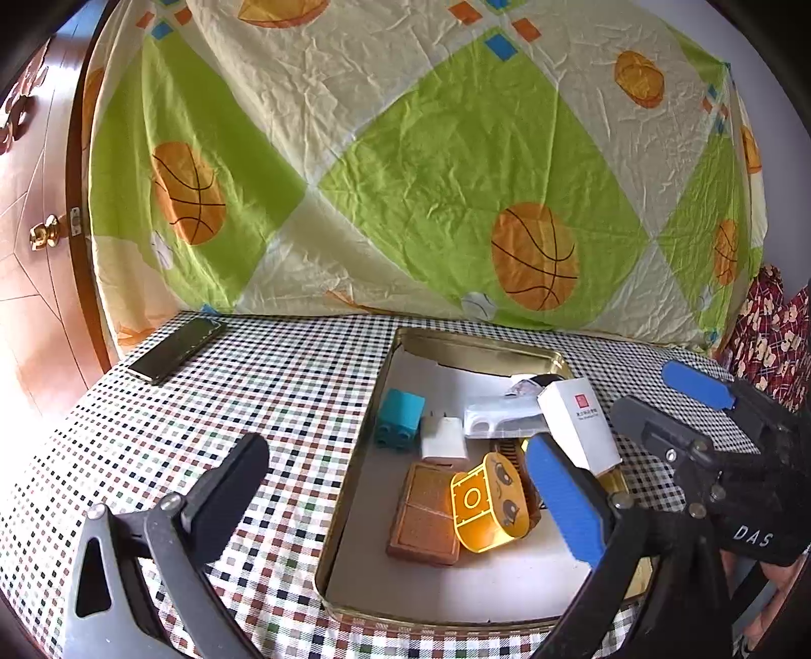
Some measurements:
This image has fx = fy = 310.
<question>Sweeping across the image from its left edge, which of the black phone or the white charger would the gripper draw level with first?</question>
<answer>The black phone</answer>
<question>To centre the black phone, which direction would be productive to pan, left or right?</question>
<answer>Left</answer>
<question>If the gripper ignored the item closer to the image's bottom edge, which of the orange face toy or the black phone would it pick?</question>
<answer>The black phone</answer>
